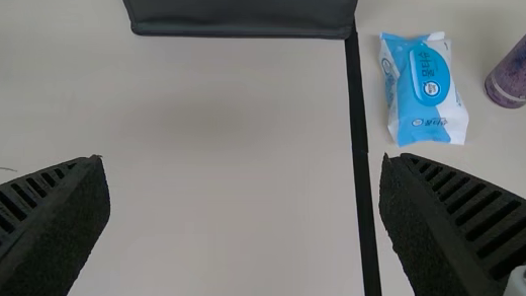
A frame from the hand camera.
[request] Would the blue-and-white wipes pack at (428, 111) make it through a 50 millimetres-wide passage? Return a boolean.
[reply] false
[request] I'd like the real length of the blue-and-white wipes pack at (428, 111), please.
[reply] ~126 millimetres
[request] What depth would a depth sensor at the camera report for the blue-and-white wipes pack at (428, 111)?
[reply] ~441 millimetres
